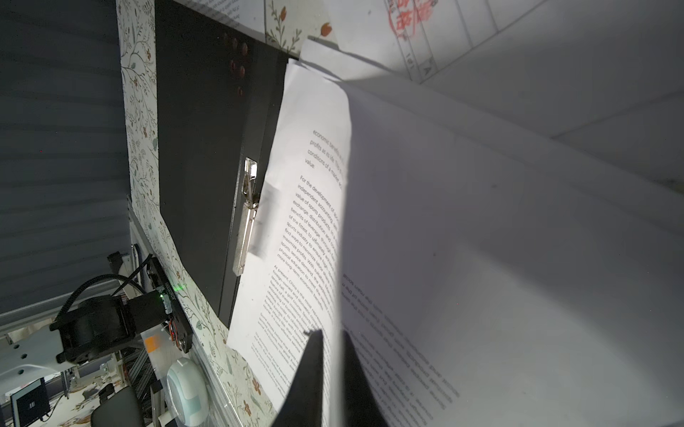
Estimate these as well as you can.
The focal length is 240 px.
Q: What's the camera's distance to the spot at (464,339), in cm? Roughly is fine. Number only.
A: 12
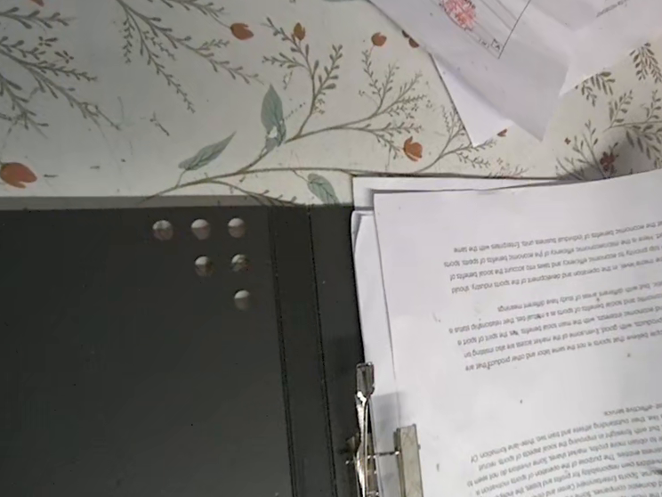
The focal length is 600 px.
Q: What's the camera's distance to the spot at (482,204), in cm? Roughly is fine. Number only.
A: 32
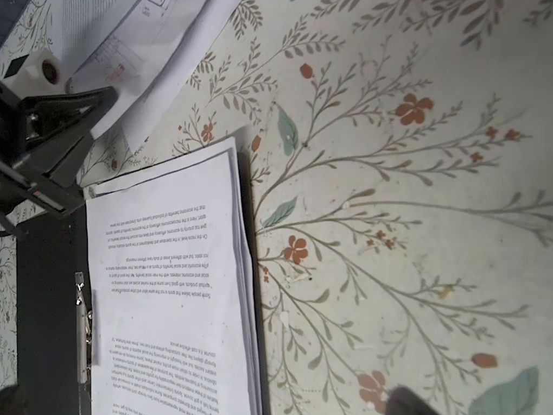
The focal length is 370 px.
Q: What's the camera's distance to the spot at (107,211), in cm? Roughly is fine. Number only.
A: 33
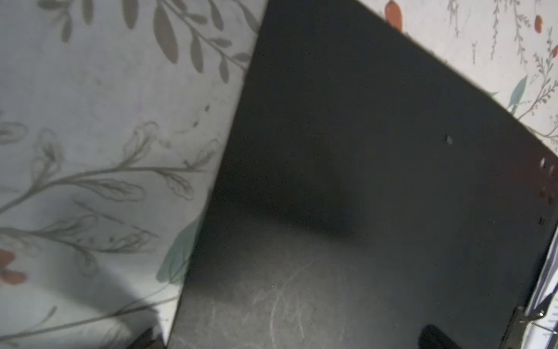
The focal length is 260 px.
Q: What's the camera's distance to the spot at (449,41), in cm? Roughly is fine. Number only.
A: 12
